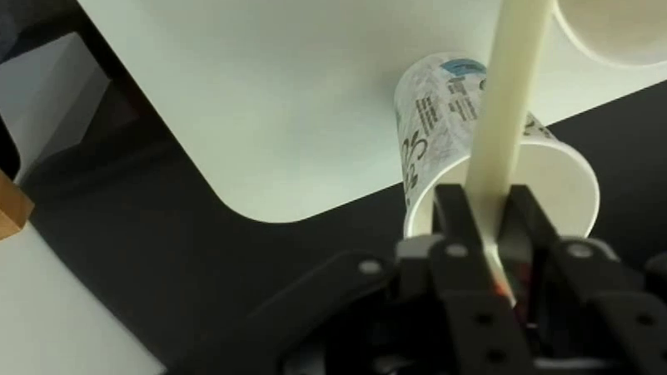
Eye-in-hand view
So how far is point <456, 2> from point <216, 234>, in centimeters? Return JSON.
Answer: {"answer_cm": 53.0}
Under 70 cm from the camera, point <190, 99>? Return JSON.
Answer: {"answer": true}
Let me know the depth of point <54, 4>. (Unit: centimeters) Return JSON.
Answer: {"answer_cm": 105.1}
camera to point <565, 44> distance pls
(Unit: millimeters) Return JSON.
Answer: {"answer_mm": 342}
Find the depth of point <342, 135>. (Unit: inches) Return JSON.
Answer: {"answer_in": 14.5}
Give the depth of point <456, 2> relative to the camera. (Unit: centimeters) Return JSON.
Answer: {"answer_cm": 32.2}
